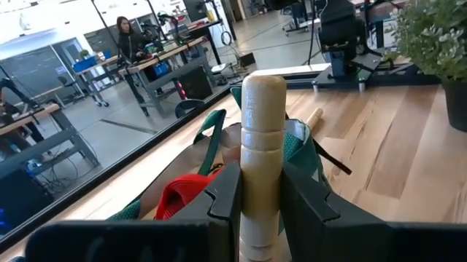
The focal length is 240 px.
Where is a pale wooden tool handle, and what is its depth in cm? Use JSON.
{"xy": [263, 88], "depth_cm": 9.0}
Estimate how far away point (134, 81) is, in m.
3.886
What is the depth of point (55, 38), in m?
4.601
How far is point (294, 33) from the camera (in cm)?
572.5
